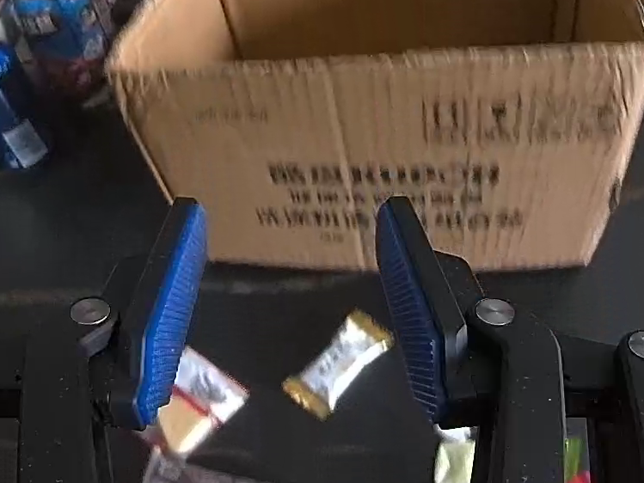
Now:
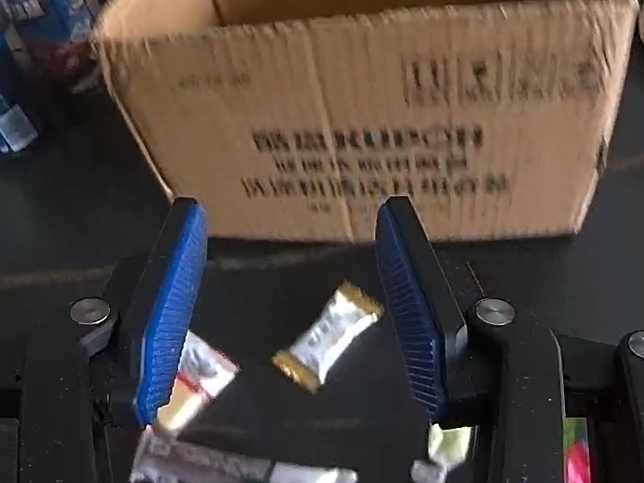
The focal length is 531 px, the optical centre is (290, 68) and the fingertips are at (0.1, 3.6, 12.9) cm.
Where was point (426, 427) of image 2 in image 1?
[433, 454]
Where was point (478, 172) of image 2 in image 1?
[492, 207]
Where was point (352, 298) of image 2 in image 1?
[362, 326]
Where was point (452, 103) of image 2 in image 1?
[470, 142]
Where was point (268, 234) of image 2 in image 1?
[280, 261]
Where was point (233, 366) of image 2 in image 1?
[243, 392]
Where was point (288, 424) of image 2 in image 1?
[297, 449]
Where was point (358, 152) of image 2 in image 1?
[374, 187]
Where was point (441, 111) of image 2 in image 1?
[459, 150]
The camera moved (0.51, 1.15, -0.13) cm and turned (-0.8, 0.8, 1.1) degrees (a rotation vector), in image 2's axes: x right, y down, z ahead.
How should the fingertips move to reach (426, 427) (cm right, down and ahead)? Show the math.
Match in image 1: (433, 454)
Lens distortion: too large to triangulate
Estimated depth ≈ 20.1 cm
Right of the camera ≈ 6.4 cm
Down from the camera ≈ 16.8 cm
From the fingertips = (right, down, depth) - fingertips = (6.4, 16.8, 20.1) - (0.1, 3.6, 12.9) = (6.3, 13.2, 7.2) cm
Would the fingertips close on that exact spot? no
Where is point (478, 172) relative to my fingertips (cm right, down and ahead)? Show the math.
Match in image 1: (492, 207)
Lens distortion: too large to triangulate
Estimated depth ≈ 22.7 cm
Right of the camera ≈ 8.6 cm
Down from the camera ≈ 4.7 cm
From the fingertips = (right, down, depth) - fingertips = (8.6, 4.7, 22.7) - (0.1, 3.6, 12.9) = (8.5, 1.1, 9.8) cm
Would the fingertips close on that exact spot? no
